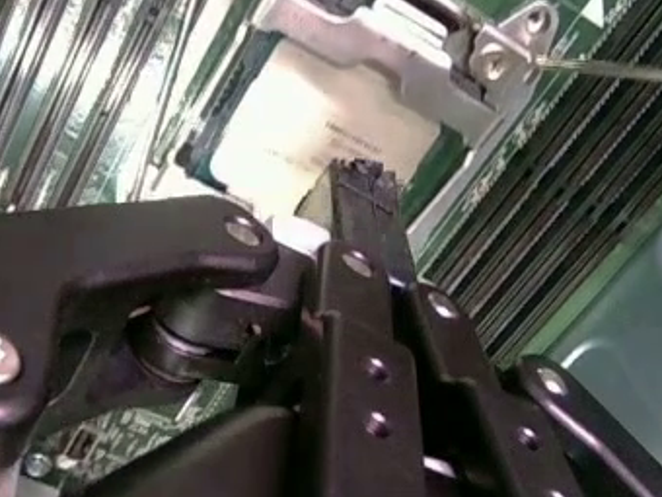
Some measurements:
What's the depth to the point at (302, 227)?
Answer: about 0.139 meters
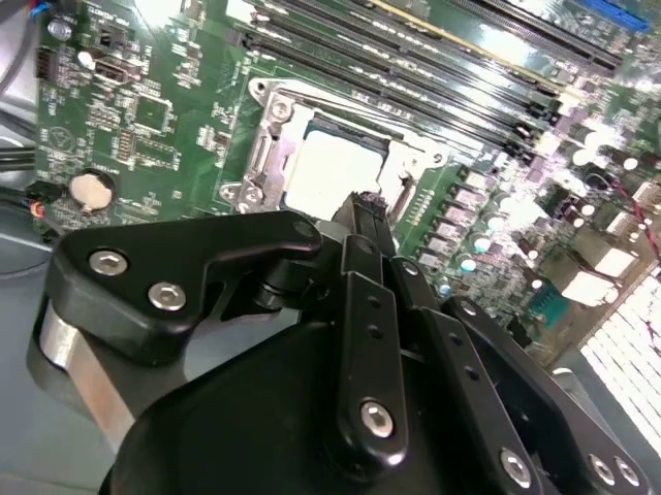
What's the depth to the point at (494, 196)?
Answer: about 0.220 meters
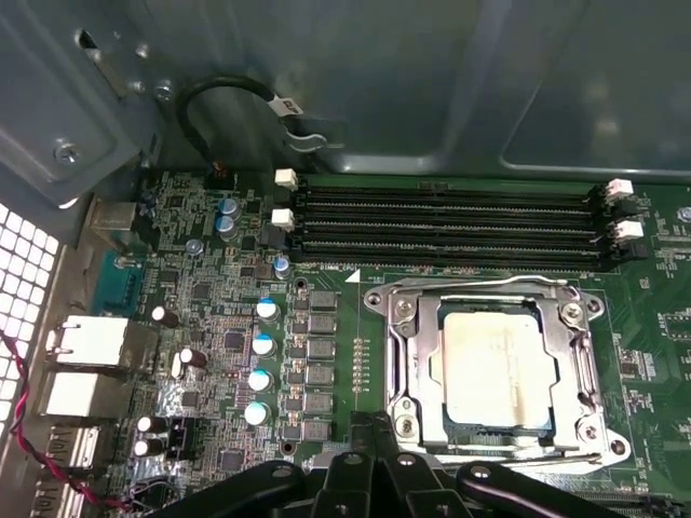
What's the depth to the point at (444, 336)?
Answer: about 0.172 meters
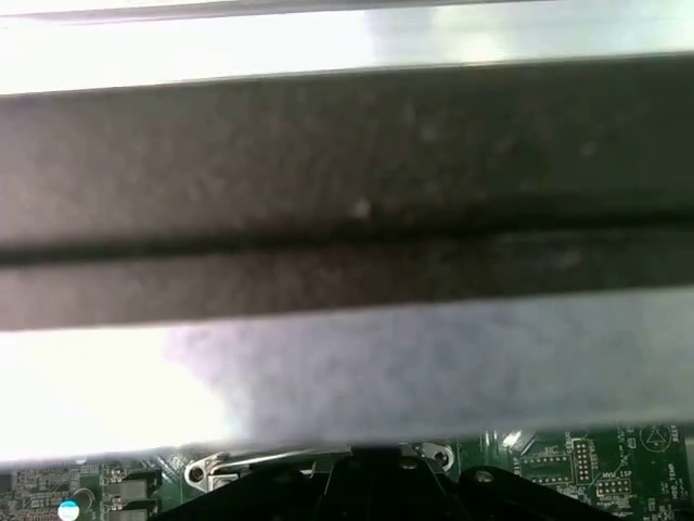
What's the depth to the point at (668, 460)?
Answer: about 0.166 meters
